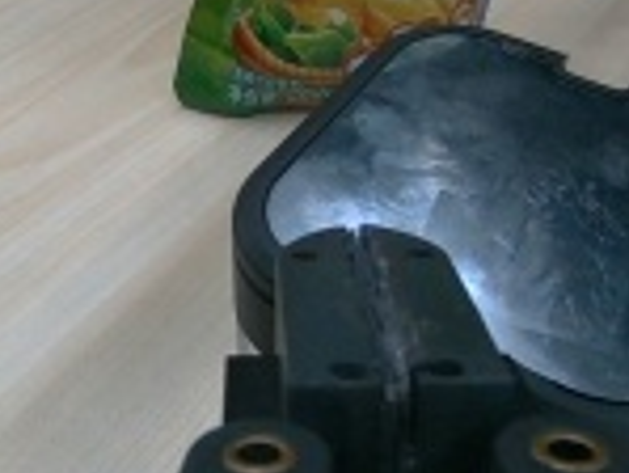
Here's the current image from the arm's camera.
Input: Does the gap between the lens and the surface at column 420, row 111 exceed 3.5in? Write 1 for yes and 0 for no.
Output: 1
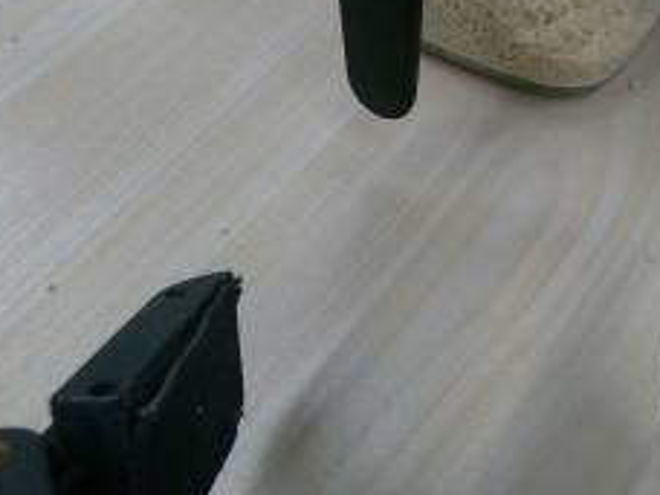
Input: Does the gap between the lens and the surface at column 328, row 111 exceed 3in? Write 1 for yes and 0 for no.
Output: 1
